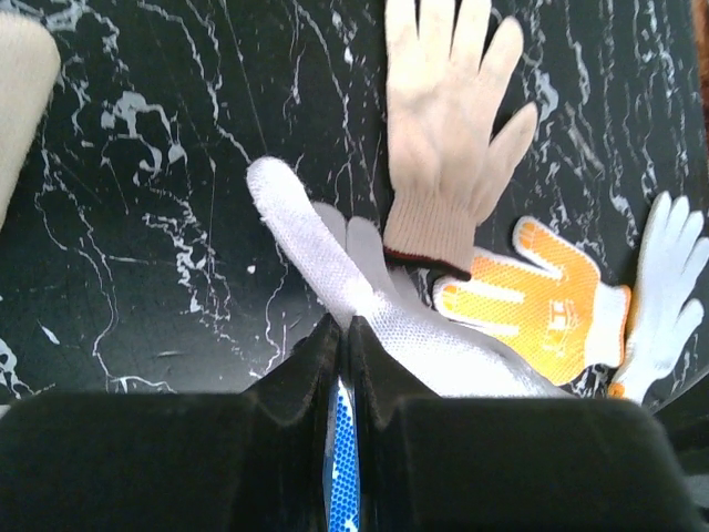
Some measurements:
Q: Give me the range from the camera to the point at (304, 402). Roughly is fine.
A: About 0.07m.
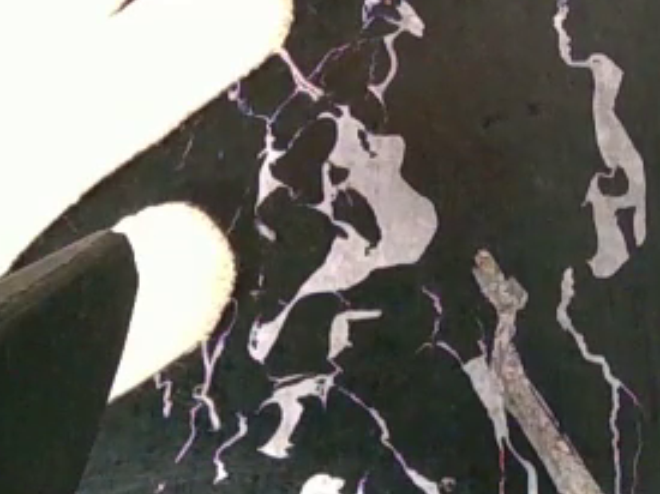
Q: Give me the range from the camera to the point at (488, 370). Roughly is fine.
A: About 0.19m.
